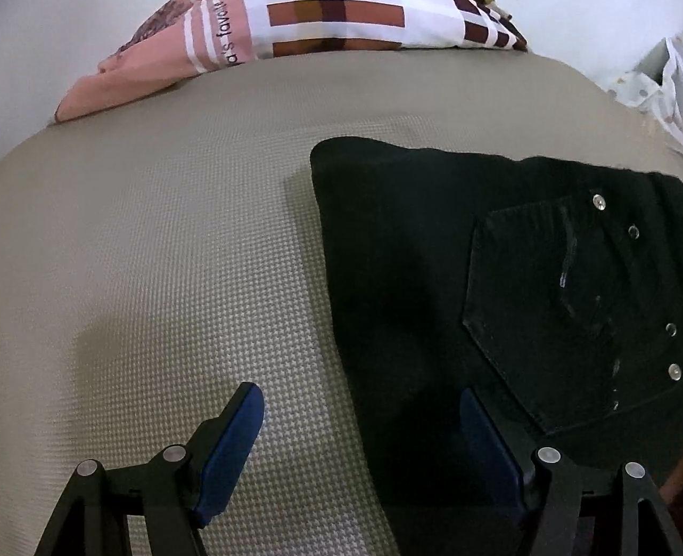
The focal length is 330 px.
How far does the spot at pixel 626,394 sit from the bed at 146,270? Give it in cm. Digits only.
Answer:
27
Okay, the bed at 146,270 versus the pants at 466,286: which one's closer to the camera?
Answer:
pants
For this image, determine the depth of the spot at pixel 626,394. Give it in cm. Digits only.
Answer:
10
How far is the spot at pixel 407,408 away from the pants at 466,286? Give it in cm. Digits only.
Answer:
6
I need to know which is nearer the camera, the spot at pixel 324,181 or the spot at pixel 149,442.
Answer:
spot at pixel 149,442
